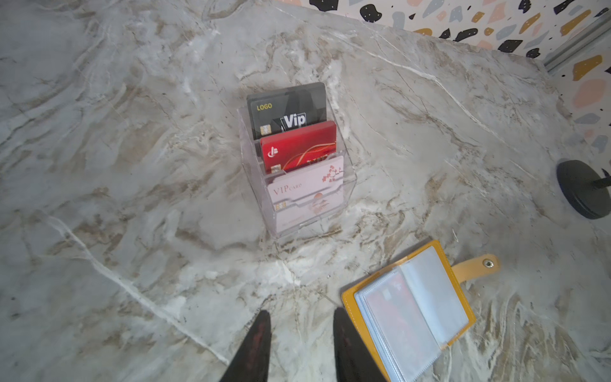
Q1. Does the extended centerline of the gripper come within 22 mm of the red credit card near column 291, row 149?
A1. no

